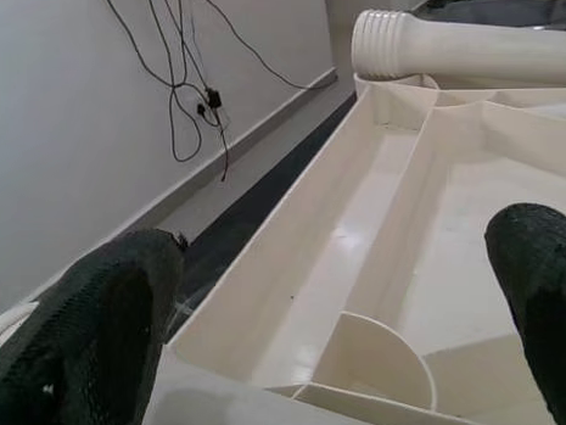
> How far off is the spot at pixel column 206, row 314 from whoever took this picture? In mm, please. Roughly is fine. Just the number.
180
> What's the camera's distance to the spot at pixel column 526, row 172? In mm, please. Roughly is fine. Just the number.
258
> Determine whether the spot at pixel column 492, row 154 or the spot at pixel column 377, row 74 is closer to the camera.
spot at pixel column 492, row 154
> How far is the spot at pixel column 317, row 212 from me, looking through this camera? In mm, please. Roughly is fine. Just the number.
255
> Which one is less deep in the scene, the spot at pixel column 548, row 158 or the spot at pixel column 506, row 229?
spot at pixel column 506, row 229
> What is the Euclidean distance between the spot at pixel column 526, row 172 and the spot at pixel column 377, row 74? In mm, please. Roughly is fine. Just the number.
138
> Give me the direct distance from the spot at pixel column 317, row 212 to the spot at pixel column 506, row 229. In mm, please. Roughly is fine. Just the number.
164
